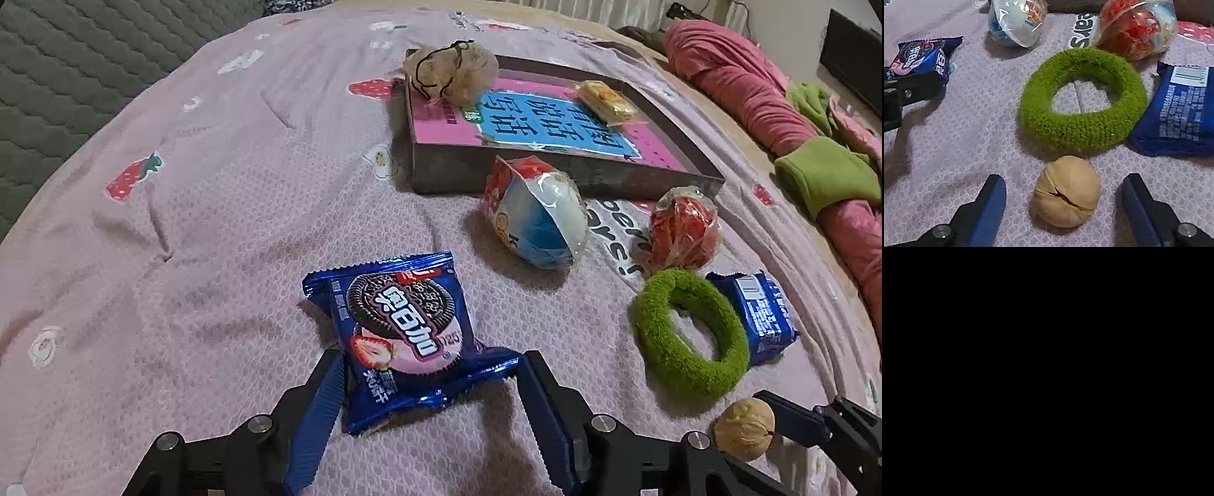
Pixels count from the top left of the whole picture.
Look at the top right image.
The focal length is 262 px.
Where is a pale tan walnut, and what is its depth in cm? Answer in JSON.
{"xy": [1066, 194], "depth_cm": 10.3}
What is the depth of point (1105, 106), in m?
0.162
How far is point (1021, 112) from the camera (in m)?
0.149
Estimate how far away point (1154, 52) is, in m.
0.174
